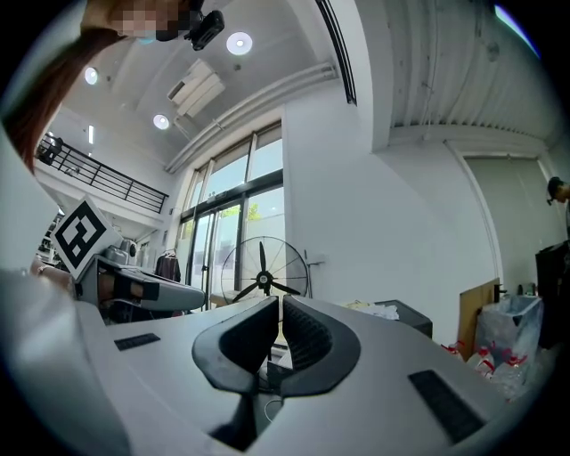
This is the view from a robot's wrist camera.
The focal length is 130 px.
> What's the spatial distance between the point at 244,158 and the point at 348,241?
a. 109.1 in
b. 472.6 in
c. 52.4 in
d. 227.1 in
a.
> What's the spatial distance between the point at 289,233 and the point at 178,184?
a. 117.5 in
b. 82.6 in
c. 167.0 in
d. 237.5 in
c.
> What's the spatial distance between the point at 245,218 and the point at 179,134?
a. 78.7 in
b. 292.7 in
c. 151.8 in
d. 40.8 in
c.
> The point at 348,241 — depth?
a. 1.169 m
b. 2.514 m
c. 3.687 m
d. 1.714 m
a.
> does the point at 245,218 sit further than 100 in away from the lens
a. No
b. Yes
a.
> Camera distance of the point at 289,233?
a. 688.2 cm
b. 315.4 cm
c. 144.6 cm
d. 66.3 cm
c.
